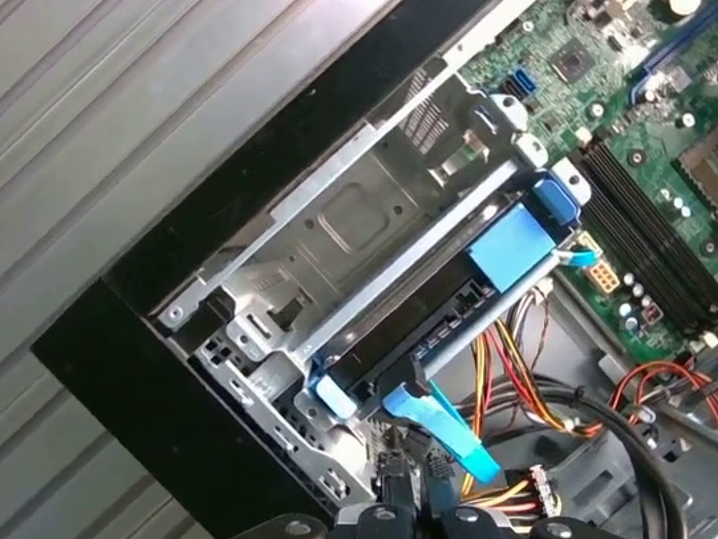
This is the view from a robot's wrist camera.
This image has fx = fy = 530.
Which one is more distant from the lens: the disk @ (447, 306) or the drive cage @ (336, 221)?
the drive cage
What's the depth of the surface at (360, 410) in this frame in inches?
7.9 in
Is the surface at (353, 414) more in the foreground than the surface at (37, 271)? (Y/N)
Y
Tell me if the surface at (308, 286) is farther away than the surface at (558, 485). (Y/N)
Y
